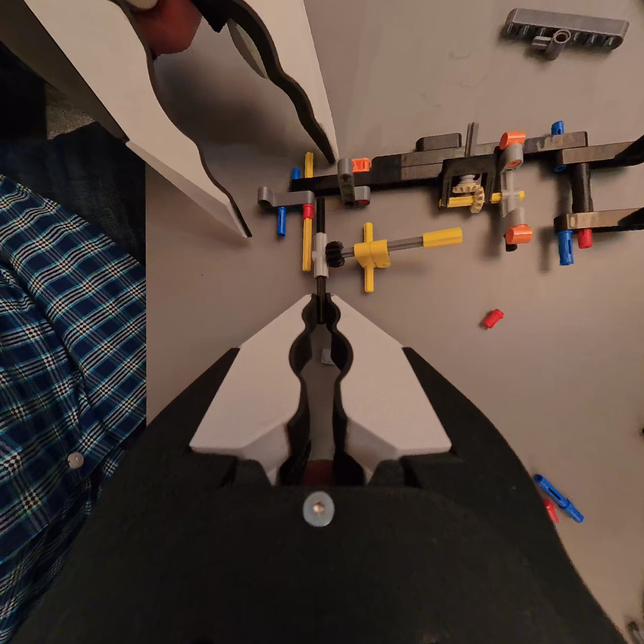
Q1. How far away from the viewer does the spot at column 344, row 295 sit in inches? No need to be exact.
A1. 6 in

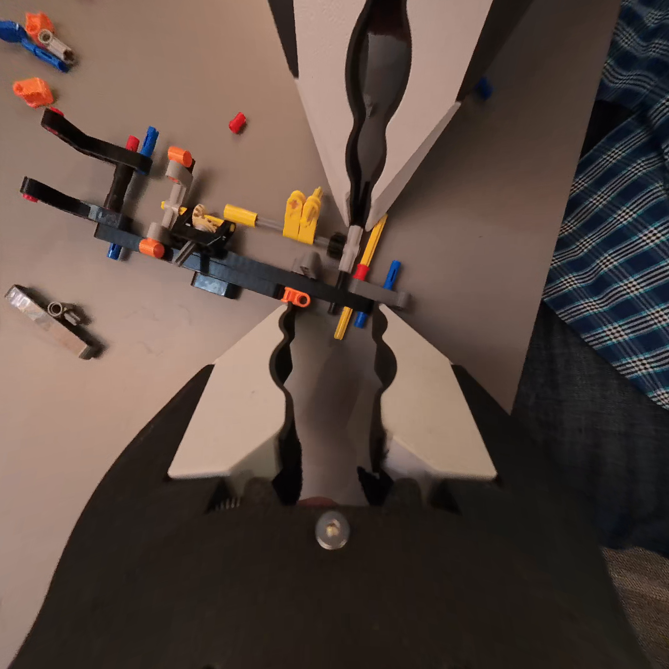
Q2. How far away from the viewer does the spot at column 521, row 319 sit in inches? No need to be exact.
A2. 6 in

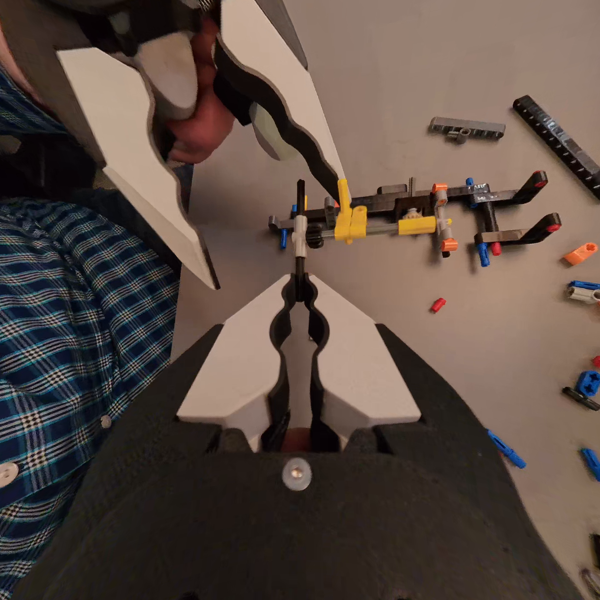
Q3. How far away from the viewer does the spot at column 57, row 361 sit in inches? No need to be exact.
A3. 6 in

